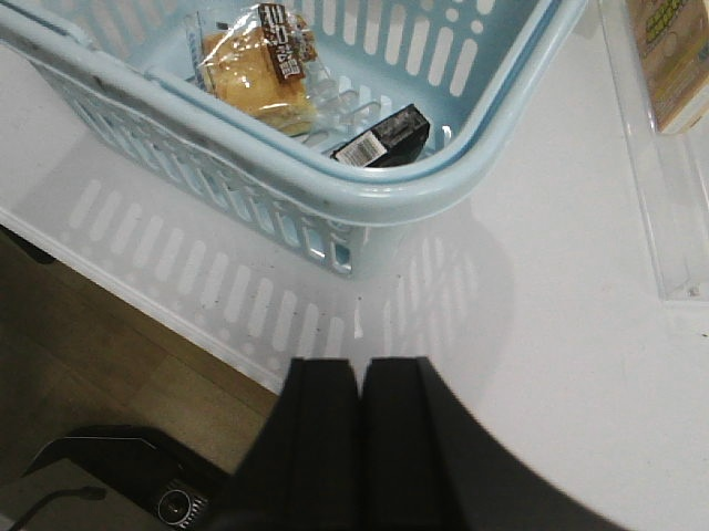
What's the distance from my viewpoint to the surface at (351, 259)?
Looks like 335 millimeters.
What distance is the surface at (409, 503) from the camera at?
It's roughly 74 millimeters from the lens.
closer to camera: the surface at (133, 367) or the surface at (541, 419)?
It's the surface at (541, 419).
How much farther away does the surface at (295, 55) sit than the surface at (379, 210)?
181 millimeters.
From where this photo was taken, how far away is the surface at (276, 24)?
Close to 392 millimeters.
